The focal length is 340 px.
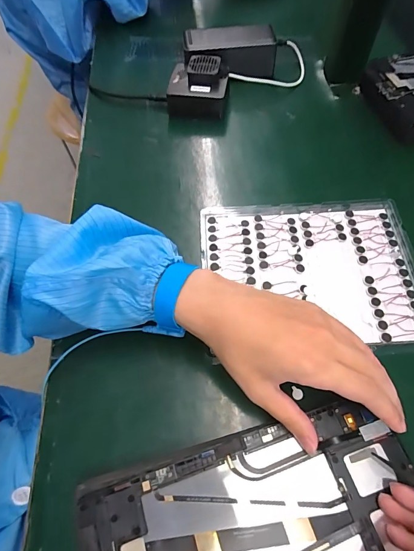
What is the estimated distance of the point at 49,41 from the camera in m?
0.66

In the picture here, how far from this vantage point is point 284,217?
1.213 feet

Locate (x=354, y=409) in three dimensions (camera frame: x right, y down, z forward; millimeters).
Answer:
(117, 106, 262)

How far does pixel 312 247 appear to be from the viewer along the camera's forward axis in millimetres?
352

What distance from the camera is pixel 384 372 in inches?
9.17

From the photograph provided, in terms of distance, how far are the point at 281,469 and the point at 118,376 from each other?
0.16 m

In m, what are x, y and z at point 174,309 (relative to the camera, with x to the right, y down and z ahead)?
(-0.024, 0.026, 0.259)

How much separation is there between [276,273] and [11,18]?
33.06 inches

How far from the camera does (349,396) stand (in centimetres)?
22.2

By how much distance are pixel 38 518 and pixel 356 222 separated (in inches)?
15.27

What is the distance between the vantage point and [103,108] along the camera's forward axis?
496 mm

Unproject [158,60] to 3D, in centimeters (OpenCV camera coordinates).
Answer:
(-7.7, -34.1, 55.1)

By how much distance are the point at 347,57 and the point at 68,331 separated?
19.98 inches

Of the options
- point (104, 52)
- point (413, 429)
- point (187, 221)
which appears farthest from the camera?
point (104, 52)

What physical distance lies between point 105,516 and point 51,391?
0.11 metres

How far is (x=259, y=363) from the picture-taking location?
0.24 metres

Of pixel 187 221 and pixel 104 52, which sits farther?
pixel 104 52

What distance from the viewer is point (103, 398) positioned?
29.2 centimetres

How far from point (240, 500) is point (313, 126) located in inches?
17.31

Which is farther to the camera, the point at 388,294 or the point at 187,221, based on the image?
the point at 187,221

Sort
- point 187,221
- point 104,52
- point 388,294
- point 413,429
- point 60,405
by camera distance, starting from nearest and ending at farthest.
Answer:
1. point 413,429
2. point 60,405
3. point 388,294
4. point 187,221
5. point 104,52

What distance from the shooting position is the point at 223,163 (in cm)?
42.6

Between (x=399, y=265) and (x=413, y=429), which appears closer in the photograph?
(x=413, y=429)
